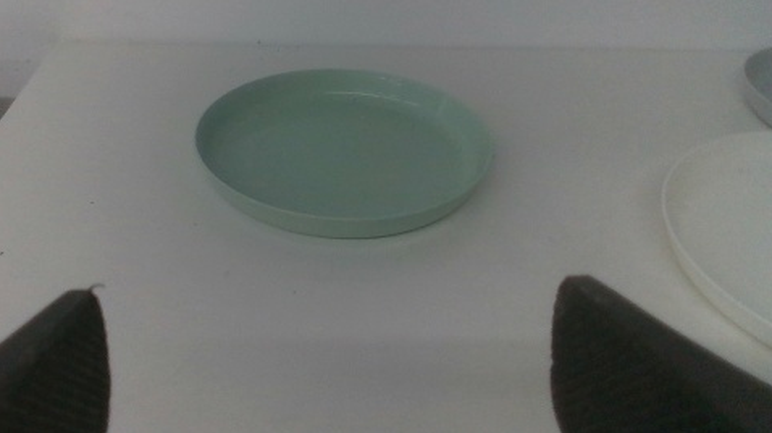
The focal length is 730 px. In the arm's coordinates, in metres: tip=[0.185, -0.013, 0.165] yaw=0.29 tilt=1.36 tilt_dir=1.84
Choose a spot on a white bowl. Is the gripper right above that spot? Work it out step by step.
White bowl: pixel (761, 238)
Going straight down, the gripper lands: below the picture
Offset right in the picture: about 0.258 m
Offset up in the picture: about 0.229 m
Picture right, in the arm's axes = (cos(yaw), sin(yaw)) = (cos(0.29), sin(0.29)) = (0.958, 0.286)
Picture up, in the arm's axes = (-sin(yaw), cos(yaw)) = (-0.286, 0.958)
Move = offset right * picture right + offset up * picture up = 0.258 * (0.958, 0.286) + 0.229 * (-0.286, 0.958) = (0.182, 0.293) m
New position = tip + move = (0.185, -0.013) + (0.182, 0.293) = (0.367, 0.280) m
Distance to move = sqrt(0.182^2 + 0.293^2) = 0.345 m
Lined up (within 0.02 m)? 0.345 >= 0.02, so no
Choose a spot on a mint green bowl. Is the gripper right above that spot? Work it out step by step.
Mint green bowl: pixel (344, 152)
Going straight down, the gripper lands: below the picture
Offset right in the picture: about 0.034 m
Offset up in the picture: about 0.316 m
Picture right, in the arm's axes = (cos(yaw), sin(yaw)) = (cos(0.29), sin(0.29)) = (0.958, 0.286)
Picture up, in the arm's axes = (-sin(yaw), cos(yaw)) = (-0.286, 0.958)
Move = offset right * picture right + offset up * picture up = 0.034 * (0.958, 0.286) + 0.316 * (-0.286, 0.958) = (-0.058, 0.312) m
New position = tip + move = (0.185, -0.013) + (-0.058, 0.312) = (0.127, 0.299) m
Distance to move = sqrt((-0.058)^2 + 0.312^2) = 0.317 m
Lined up (within 0.02 m)? 0.317 >= 0.02, so no
